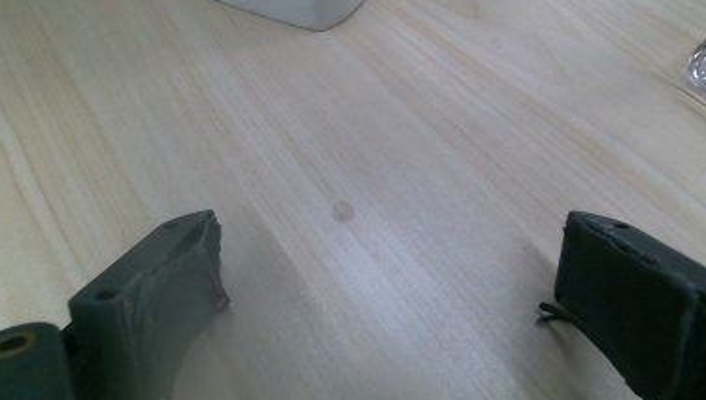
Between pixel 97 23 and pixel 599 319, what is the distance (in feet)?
0.603

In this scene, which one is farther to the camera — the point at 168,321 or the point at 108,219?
the point at 108,219

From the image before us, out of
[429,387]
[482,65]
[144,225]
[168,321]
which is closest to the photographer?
[168,321]

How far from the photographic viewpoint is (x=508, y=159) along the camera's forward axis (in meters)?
0.120

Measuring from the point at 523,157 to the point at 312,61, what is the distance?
76 millimetres

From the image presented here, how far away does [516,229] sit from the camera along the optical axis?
109 millimetres

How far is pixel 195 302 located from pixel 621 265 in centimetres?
7.8

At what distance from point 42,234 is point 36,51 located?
0.254ft

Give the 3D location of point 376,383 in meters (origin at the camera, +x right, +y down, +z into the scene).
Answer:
(0.005, 0.041, 0.091)

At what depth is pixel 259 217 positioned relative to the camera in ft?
0.365

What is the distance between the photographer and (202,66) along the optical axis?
140mm

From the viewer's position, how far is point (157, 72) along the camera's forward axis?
5.50 inches

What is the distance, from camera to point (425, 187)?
0.379ft

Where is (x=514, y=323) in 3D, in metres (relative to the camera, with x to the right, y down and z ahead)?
(0.038, 0.029, 0.097)

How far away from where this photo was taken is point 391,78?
0.136 m

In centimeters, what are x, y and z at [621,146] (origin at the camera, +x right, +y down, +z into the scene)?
(8.0, -1.6, 12.2)

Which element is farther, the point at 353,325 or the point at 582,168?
the point at 582,168

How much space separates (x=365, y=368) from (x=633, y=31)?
5.87 inches

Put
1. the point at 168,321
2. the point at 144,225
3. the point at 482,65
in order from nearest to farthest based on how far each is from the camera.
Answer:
the point at 168,321 → the point at 144,225 → the point at 482,65

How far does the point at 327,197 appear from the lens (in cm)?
11.4

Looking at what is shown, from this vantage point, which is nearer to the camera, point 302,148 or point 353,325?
point 353,325

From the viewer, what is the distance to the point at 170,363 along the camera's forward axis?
0.229 ft

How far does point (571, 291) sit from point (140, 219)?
4.26 inches
